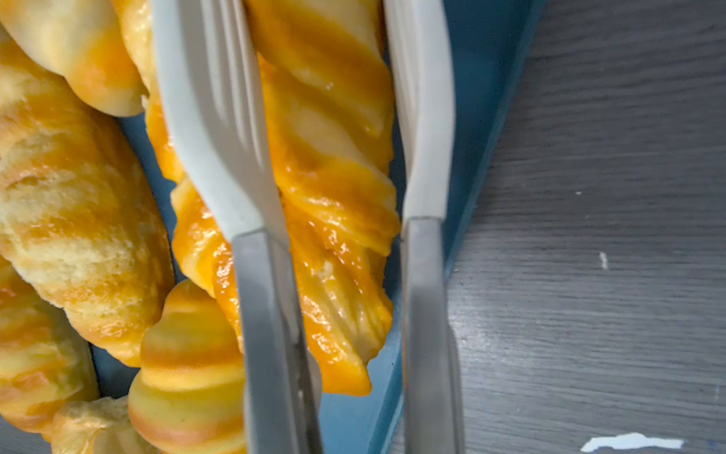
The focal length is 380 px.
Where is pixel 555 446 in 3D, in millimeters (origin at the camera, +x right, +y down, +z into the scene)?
(81, 86, 149)

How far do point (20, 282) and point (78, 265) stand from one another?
0.089 metres

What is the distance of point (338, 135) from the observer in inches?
4.32

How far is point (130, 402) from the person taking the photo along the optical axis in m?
0.158

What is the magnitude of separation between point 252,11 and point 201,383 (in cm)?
12.7

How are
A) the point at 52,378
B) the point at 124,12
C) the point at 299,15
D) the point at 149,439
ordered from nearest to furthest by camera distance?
the point at 299,15 → the point at 124,12 → the point at 149,439 → the point at 52,378

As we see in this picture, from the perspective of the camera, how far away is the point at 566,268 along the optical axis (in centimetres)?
13.4

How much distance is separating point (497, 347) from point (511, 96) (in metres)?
0.090

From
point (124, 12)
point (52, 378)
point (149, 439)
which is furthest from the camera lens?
point (52, 378)

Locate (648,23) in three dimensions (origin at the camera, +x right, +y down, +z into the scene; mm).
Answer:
(83, -55, 112)

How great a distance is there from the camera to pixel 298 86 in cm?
10.7

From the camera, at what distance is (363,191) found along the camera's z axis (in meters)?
0.112

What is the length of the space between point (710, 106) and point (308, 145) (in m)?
0.118

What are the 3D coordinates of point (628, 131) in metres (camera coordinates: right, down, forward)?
(0.084, -0.028, 0.119)

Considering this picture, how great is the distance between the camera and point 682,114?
11.3 centimetres

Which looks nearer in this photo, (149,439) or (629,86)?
(629,86)

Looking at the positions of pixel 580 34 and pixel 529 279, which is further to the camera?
pixel 529 279

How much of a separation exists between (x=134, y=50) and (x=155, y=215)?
0.256 feet

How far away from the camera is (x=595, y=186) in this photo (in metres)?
0.125

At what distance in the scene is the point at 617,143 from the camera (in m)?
0.120

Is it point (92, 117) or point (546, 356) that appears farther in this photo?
point (92, 117)

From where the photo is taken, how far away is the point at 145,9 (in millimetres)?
120

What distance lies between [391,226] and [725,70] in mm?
103
